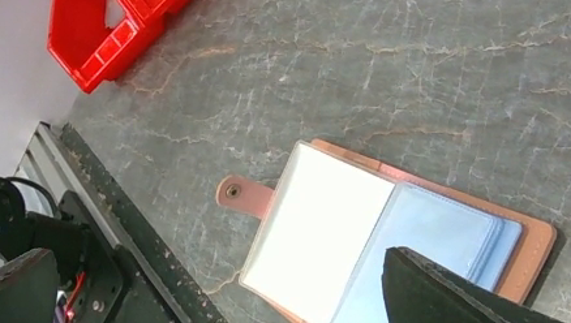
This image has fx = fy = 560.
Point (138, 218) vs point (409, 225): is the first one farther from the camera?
yep
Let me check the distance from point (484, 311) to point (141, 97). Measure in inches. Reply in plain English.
I get 20.4 inches.
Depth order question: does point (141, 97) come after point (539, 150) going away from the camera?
yep
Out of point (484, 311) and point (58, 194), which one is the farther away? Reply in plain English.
Point (58, 194) is deeper.
